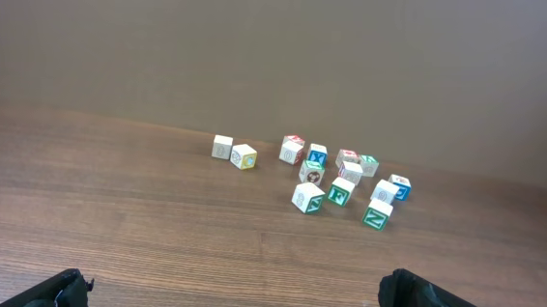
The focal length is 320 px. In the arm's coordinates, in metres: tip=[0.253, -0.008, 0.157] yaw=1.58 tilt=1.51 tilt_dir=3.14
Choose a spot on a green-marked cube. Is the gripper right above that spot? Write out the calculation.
Green-marked cube: at (379, 210)
Spot straight below the gripper: below the picture
Error right in the picture ~ 0.224 m
Error up in the picture ~ 0.286 m
Picture right, in the arm's axes = (cos(yaw), sin(yaw)) = (cos(1.58), sin(1.58)) = (-0.009, 1.000)
Picture up, in the arm's axes = (-sin(yaw), cos(yaw)) = (-1.000, -0.009)
Move = error right * picture right + error up * picture up = 0.224 * (-0.009, 1.000) + 0.286 * (-1.000, -0.009) = (-0.288, 0.221) m
New position = tip + move = (0.253, -0.008) + (-0.288, 0.221) = (-0.035, 0.213) m
Distance to move = sqrt((-0.288)**2 + 0.221**2) = 0.363 m
Lined up (within 0.02 m)? 0.363 >= 0.02, so no
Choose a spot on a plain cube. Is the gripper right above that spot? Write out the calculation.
Plain cube: at (308, 196)
Spot straight below the gripper: below the picture
Error right in the picture ~ 0.126 m
Error up in the picture ~ 0.299 m
Picture right, in the arm's axes = (cos(yaw), sin(yaw)) = (cos(1.58), sin(1.58)) = (-0.009, 1.000)
Picture up, in the arm's axes = (-sin(yaw), cos(yaw)) = (-1.000, -0.009)
Move = error right * picture right + error up * picture up = 0.126 * (-0.009, 1.000) + 0.299 * (-1.000, -0.009) = (-0.300, 0.123) m
New position = tip + move = (0.253, -0.008) + (-0.300, 0.123) = (-0.047, 0.115) m
Distance to move = sqrt((-0.300)**2 + 0.123**2) = 0.324 m
Lined up (within 0.02 m)? 0.324 >= 0.02, so no
